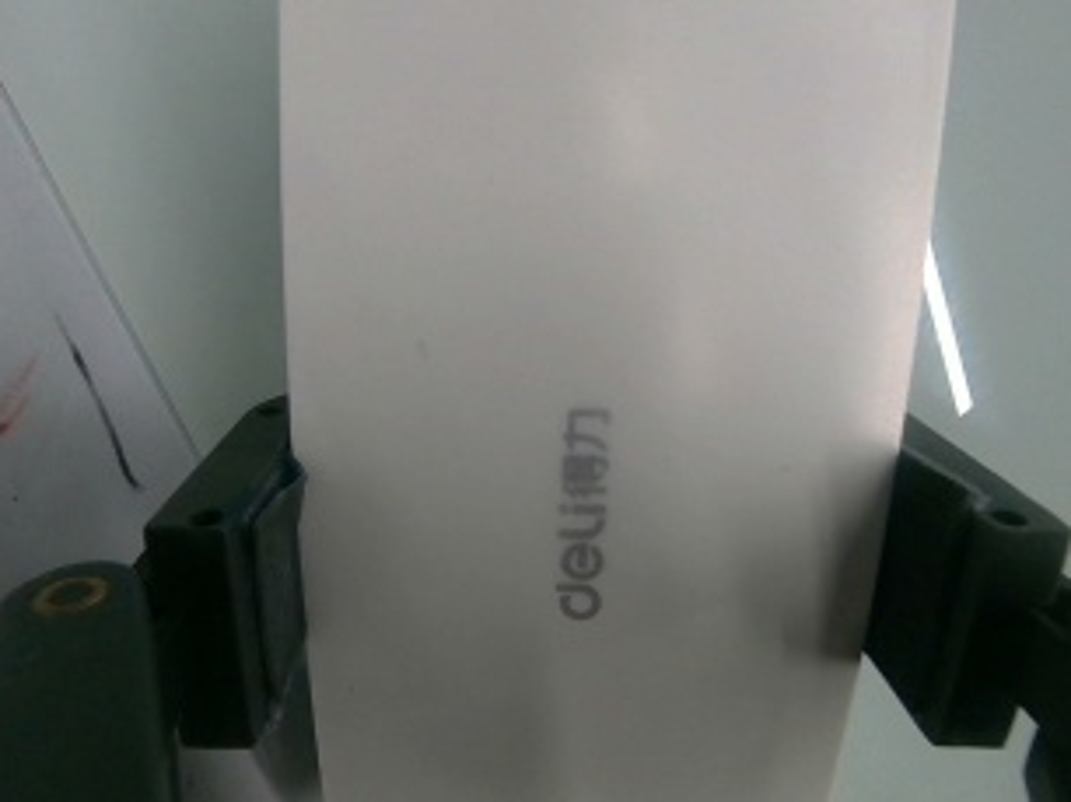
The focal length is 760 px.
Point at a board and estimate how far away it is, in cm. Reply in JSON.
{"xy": [607, 187], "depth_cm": 7.5}
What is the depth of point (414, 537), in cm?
8.4
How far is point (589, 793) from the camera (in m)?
0.091
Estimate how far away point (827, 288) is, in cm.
7.7
